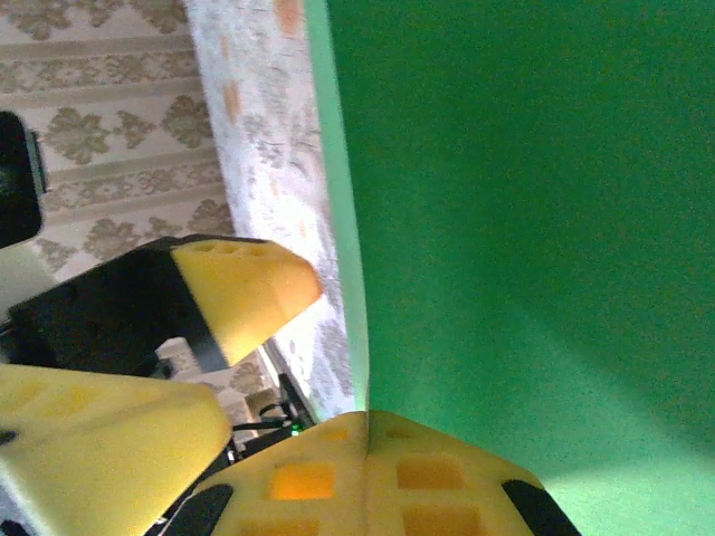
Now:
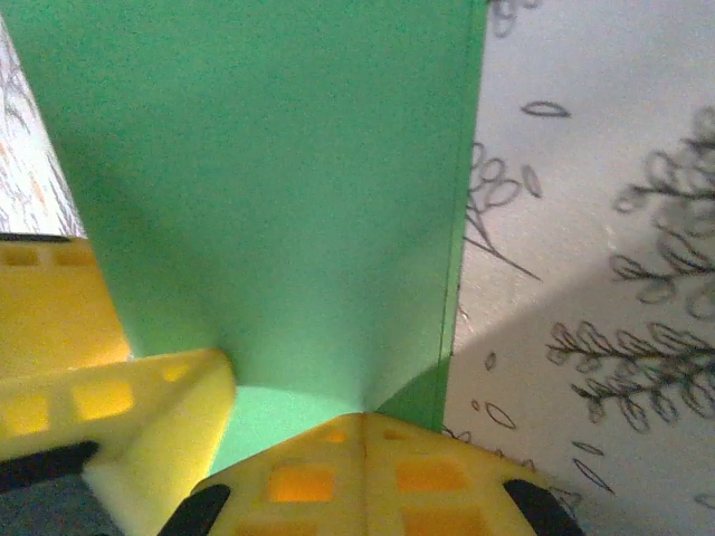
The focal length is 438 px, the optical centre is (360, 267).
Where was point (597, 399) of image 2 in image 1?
out of view
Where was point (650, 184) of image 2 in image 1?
out of view
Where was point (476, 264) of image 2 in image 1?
out of view
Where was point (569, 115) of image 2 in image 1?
out of view
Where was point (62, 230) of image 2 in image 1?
[318, 262]
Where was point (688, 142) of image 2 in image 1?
out of view
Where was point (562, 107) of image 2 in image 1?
out of view
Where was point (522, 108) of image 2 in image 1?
out of view
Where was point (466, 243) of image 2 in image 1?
out of view
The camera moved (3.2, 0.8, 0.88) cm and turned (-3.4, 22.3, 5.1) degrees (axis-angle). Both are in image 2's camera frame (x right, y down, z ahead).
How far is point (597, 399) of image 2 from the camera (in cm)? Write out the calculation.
In image 1: out of view, so can't triangulate
Estimated depth ~ 5.5 cm
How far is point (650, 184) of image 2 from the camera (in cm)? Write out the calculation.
In image 1: out of view, so can't triangulate
Estimated depth ~ 4.3 cm
